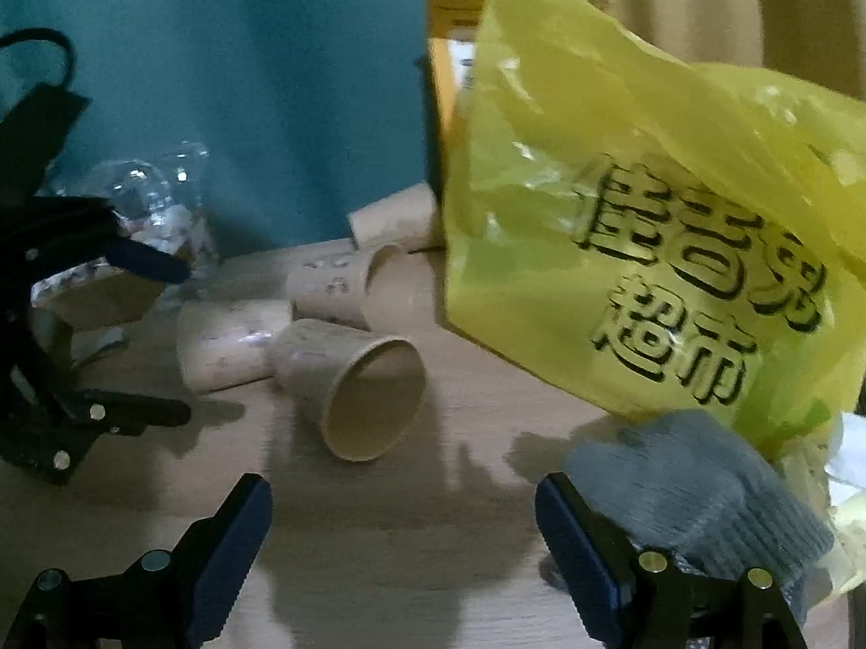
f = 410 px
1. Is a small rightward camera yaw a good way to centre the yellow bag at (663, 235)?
yes
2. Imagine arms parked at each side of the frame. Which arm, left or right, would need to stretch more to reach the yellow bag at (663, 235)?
left
